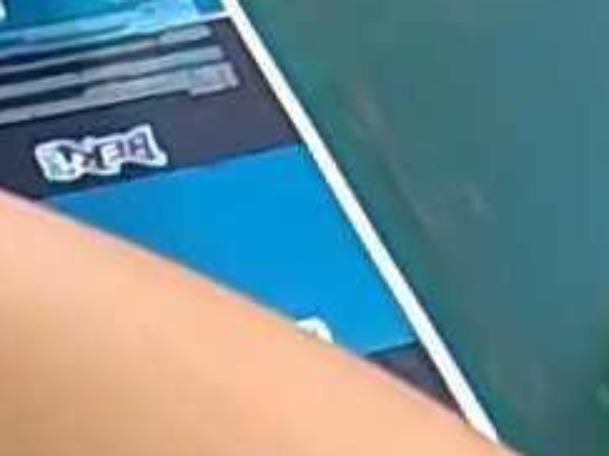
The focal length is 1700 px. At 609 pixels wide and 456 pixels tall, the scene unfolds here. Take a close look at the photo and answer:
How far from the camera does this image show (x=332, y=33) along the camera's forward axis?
766mm

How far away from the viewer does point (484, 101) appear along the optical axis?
2.516ft

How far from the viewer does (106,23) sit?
0.619 meters

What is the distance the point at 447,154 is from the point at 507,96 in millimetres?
37

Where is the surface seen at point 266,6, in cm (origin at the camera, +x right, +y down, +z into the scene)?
(-1.5, -9.1, 69.7)

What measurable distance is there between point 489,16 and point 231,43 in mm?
179

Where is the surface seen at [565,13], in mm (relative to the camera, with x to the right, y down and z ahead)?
(116, -95, 757)

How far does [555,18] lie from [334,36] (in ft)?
0.323

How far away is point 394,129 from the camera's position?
770mm

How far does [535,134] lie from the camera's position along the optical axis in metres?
0.767

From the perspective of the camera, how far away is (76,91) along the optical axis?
0.598 metres

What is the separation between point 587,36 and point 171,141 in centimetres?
24.9

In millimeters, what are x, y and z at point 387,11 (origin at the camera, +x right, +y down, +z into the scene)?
(37, -98, 765)

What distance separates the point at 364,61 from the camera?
30.22 inches

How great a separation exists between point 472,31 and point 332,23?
0.063 metres

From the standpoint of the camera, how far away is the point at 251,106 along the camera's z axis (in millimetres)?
604

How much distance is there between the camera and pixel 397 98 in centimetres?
76.7
